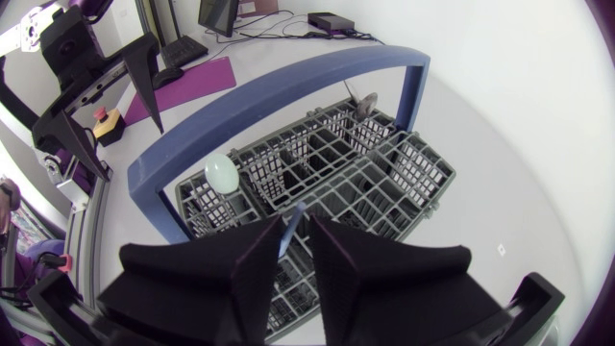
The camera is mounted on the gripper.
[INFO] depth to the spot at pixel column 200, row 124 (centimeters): 7
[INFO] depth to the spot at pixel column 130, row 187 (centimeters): 6
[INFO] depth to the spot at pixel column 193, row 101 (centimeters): 48
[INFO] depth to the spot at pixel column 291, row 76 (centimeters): 8
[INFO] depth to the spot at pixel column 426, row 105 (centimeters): 44
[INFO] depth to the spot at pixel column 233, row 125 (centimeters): 7
